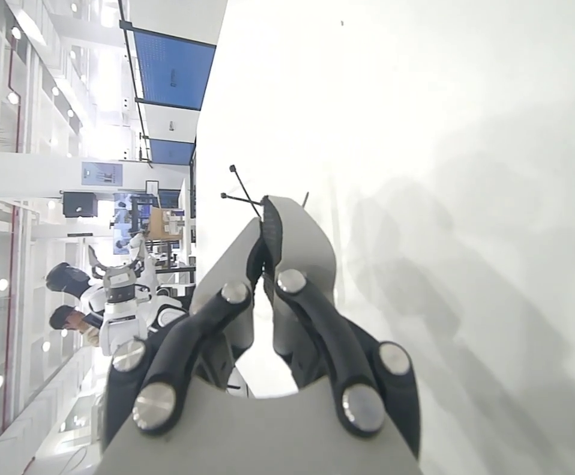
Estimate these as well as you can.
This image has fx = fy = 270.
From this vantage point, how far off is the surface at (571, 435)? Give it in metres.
0.067 m

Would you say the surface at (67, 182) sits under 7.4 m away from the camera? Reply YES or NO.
YES

